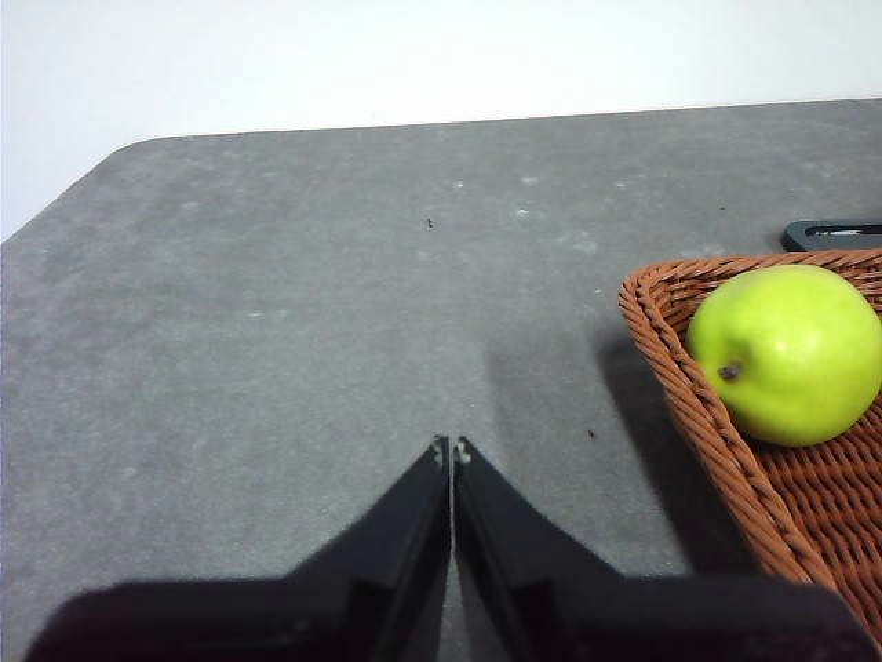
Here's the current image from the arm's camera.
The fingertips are 11 cm off the tabletop.
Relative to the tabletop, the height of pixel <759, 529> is 6 cm.
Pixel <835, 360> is 7 cm above the tabletop.
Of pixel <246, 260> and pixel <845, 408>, pixel <845, 408> is higher.
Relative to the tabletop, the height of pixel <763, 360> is 7 cm.
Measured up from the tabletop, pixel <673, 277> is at 6 cm.
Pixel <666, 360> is 7 cm above the tabletop.
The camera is 21 cm above the tabletop.
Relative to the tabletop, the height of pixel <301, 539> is 0 cm.
